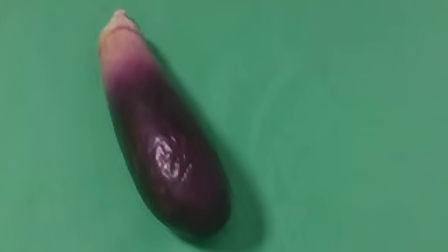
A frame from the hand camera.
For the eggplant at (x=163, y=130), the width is 4.0 cm.
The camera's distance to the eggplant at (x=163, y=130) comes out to 40.1 cm.
